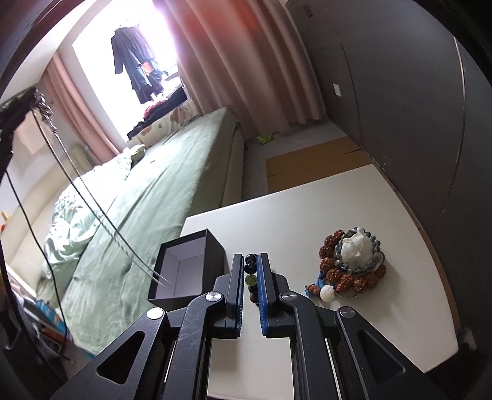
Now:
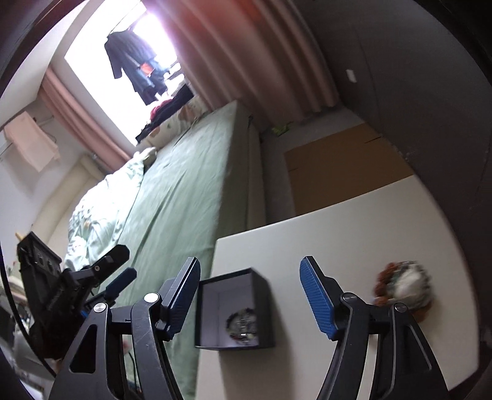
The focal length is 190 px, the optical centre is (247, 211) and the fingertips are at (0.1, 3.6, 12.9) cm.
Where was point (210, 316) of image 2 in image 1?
[170, 276]
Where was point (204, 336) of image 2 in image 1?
[159, 290]
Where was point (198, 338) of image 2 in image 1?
[153, 290]
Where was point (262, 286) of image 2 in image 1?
[217, 250]
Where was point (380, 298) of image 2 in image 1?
[327, 258]
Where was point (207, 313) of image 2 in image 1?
[166, 273]
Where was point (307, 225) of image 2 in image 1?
[267, 204]
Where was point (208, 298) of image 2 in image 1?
[168, 260]
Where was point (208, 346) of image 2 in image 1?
[161, 298]
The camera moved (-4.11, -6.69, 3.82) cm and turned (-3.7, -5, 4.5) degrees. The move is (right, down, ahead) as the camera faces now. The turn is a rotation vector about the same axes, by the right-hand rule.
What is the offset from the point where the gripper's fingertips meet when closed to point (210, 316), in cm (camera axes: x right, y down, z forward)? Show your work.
In image 1: (170, 276)
Lens distortion: too large to triangulate
Depth by eye ≈ 27.4 cm
Right of the camera ≈ -6.1 cm
Down from the camera ≈ 17.1 cm
Offset = (right, down, depth) − fingertips = (-6.1, 17.1, 27.4) − (0.1, 3.6, 12.9) = (-6.2, 13.5, 14.5) cm
Between the fingers? no
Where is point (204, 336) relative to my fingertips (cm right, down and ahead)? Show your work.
In image 1: (159, 290)
Lens distortion: too large to triangulate
Depth by eye ≈ 23.6 cm
Right of the camera ≈ -6.6 cm
Down from the camera ≈ 18.8 cm
Offset = (right, down, depth) − fingertips = (-6.6, 18.8, 23.6) − (0.1, 3.6, 12.9) = (-6.7, 15.2, 10.7) cm
Between the fingers? no
